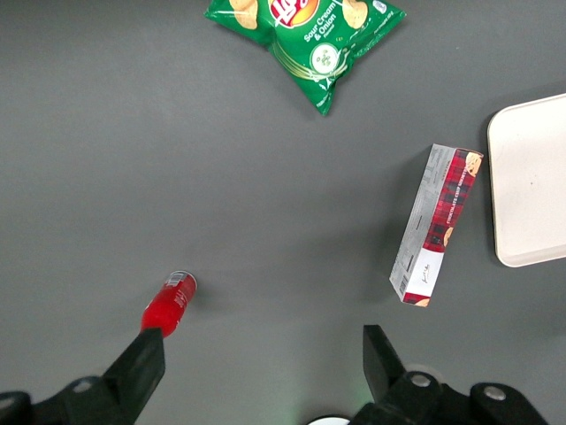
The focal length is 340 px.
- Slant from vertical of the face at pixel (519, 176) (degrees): 89
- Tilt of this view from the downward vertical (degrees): 15
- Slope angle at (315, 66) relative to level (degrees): 23
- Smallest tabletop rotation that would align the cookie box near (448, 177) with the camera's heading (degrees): 12
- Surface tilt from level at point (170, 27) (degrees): 0
